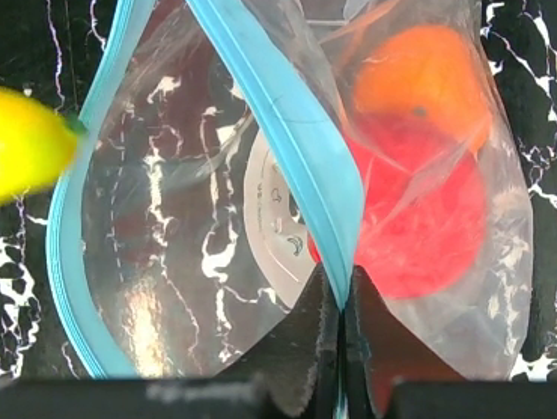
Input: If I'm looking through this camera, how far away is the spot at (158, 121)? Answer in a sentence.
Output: It's roughly 35.3 cm from the lens.
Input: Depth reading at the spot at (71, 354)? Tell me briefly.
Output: Roughly 38.9 cm from the viewpoint.
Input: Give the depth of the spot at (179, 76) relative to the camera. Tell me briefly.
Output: Maybe 34.5 cm.
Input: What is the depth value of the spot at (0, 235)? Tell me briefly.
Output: Estimated at 37.9 cm.
